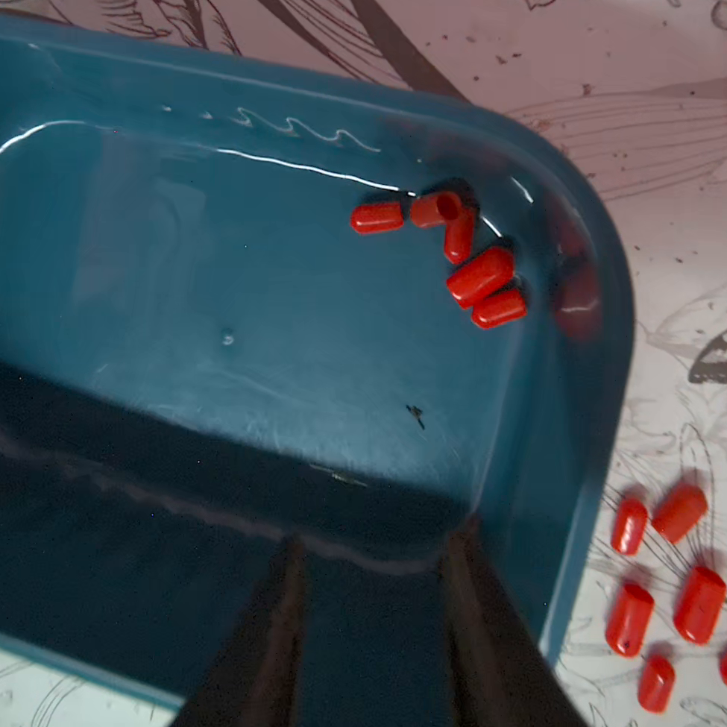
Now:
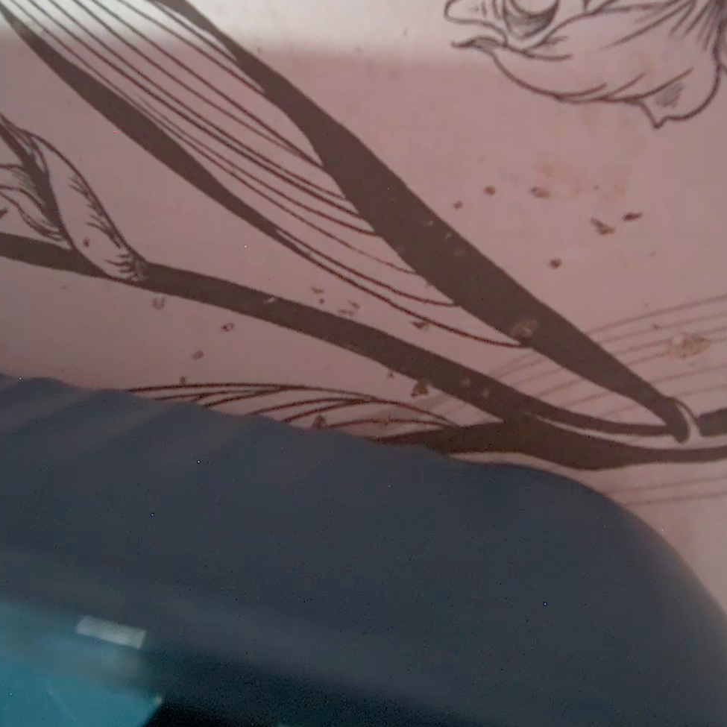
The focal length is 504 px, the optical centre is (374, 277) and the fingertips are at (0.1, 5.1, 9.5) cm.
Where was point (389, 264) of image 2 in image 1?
[388, 74]
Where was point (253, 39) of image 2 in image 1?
out of view
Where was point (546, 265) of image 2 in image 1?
[471, 79]
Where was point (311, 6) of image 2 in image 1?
out of view
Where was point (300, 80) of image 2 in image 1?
out of view
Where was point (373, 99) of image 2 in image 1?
out of view
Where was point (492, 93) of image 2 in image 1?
out of view
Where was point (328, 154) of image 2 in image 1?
[361, 11]
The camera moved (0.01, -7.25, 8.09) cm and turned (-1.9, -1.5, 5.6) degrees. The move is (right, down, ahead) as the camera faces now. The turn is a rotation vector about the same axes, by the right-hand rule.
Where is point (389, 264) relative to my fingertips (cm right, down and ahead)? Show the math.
Same point in image 1: (388, 74)
Lens distortion: small, but non-square pixels can throw off triangulation
Depth by eye ~ 9.9 cm
Right of the camera = (x - centre x) * depth / focal length = (389 - 374) * 9.9 / 504 = 0.3 cm
Down from the camera = (y - centre y) * depth / focal length = (264 - 277) * 9.9 / 504 = -0.3 cm
Offset = (right, down, depth) - fingertips = (0.3, -0.3, 9.9) - (0.1, 5.1, 9.5) = (0.2, -5.4, 0.4) cm
Between the fingers? no
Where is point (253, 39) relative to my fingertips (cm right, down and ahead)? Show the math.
Same point in image 1: out of view, so can't triangulate
Depth by eye ~ 9.7 cm
Right of the camera ~ -2.3 cm
Down from the camera ~ -4.3 cm
Offset = (right, down, depth) - fingertips = (-2.3, -4.3, 9.7) - (0.1, 5.1, 9.5) = (-2.4, -9.4, 0.2) cm
Between the fingers? no
